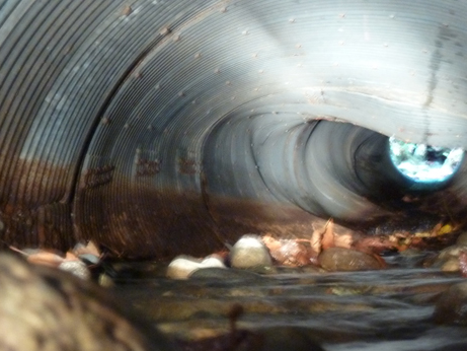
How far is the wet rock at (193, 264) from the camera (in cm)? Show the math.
Edge pixels: (166, 268), (226, 266)
Real span ≈ 12.4 cm
Apparent span = √((226 − 166)² + (268 − 266)²) = 60 px
Focal length ≈ 1820 px
Depth = focal length × real span / apparent span = 1820 × 12.4 / 60 = 376.1 cm
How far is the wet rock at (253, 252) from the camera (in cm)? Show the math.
Edge pixels: (228, 255), (271, 255)
Real span ≈ 9.7 cm
Apparent span = 271 − 228 = 43 px
Depth = focal length × real span / apparent span = 1820 × 9.7 / 43 = 410.6 cm
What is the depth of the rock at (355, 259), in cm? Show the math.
Edge pixels: (318, 262), (383, 262)
Real span ≈ 15.0 cm
Apparent span = 383 − 318 = 65 px
Depth = focal length × real span / apparent span = 1820 × 15.0 / 65 = 420.0 cm
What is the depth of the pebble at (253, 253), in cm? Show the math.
Edge pixels: (228, 256), (271, 257)
Real span ≈ 9.7 cm
Apparent span = √((271 − 228)² + (257 − 256)²) = 43 px
Depth = focal length × real span / apparent span = 1820 × 9.7 / 43 = 410.6 cm
